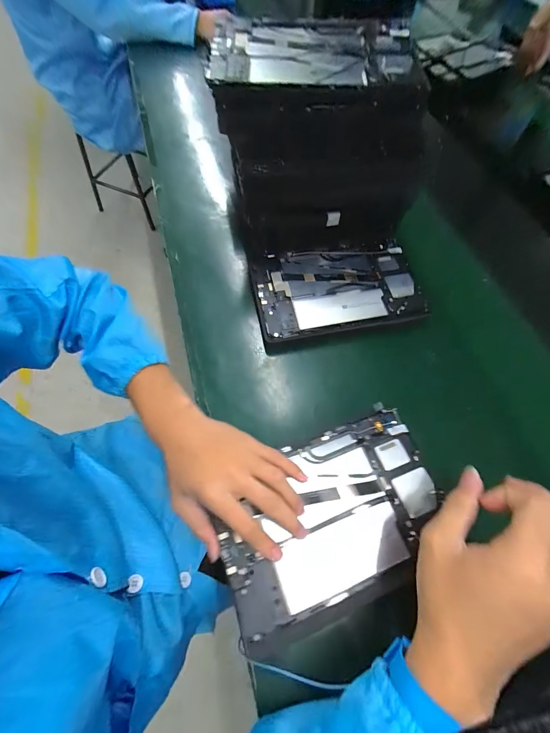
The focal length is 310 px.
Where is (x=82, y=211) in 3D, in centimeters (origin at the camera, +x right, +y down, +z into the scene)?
(-99.7, -80.1, 159.3)

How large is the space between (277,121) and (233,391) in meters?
0.327

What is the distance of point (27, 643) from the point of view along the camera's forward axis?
0.666 feet

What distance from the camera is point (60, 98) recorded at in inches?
42.12

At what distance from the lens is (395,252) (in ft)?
1.610

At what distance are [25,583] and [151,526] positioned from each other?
0.243 meters

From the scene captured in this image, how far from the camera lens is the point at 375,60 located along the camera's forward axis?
13.73 inches

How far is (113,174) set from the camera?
137.8 centimetres

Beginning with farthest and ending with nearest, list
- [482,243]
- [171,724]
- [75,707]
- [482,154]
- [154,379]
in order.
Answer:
[482,154], [171,724], [482,243], [154,379], [75,707]

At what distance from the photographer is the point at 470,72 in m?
0.840

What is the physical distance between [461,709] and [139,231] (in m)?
1.830

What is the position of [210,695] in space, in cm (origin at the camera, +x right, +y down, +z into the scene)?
(-15.6, 79.2, 74.0)

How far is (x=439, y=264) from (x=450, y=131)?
0.603 metres

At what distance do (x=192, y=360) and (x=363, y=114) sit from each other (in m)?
0.361

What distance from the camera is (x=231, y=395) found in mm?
402

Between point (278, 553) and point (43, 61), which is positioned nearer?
point (278, 553)

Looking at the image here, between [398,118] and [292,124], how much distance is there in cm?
12.8

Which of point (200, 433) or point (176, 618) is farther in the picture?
point (176, 618)

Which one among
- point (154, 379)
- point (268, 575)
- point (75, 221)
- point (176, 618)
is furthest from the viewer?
point (75, 221)

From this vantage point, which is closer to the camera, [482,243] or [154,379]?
[154,379]

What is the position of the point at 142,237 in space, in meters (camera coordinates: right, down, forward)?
(-0.684, -0.666, 1.580)

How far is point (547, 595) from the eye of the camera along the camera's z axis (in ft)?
0.639

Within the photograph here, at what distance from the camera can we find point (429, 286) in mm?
530
